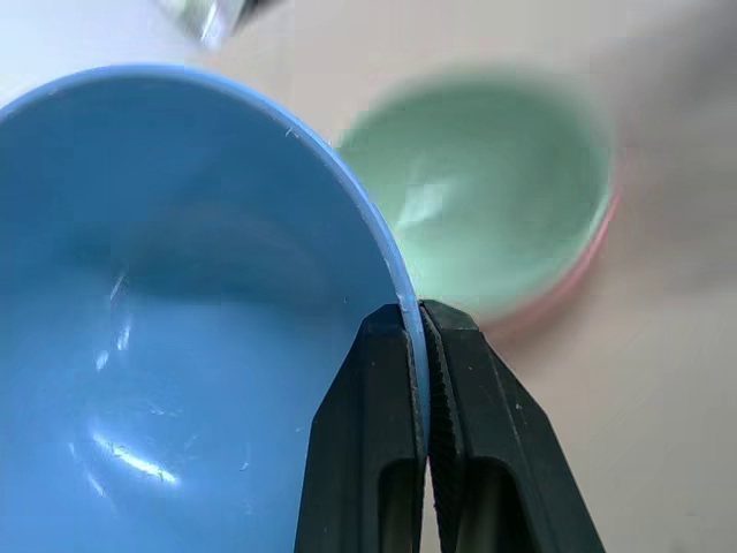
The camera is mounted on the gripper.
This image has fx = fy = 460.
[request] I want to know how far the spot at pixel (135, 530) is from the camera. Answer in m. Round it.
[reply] It's about 0.13 m away.
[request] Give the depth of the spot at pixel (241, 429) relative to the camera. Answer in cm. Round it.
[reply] Maybe 13 cm.
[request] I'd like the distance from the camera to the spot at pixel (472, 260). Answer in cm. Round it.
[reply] That's 27 cm.
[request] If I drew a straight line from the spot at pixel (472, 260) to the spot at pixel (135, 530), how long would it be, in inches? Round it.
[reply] About 8 in.
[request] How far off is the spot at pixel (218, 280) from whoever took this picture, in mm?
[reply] It's about 132 mm away.
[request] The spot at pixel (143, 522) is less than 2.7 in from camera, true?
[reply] no
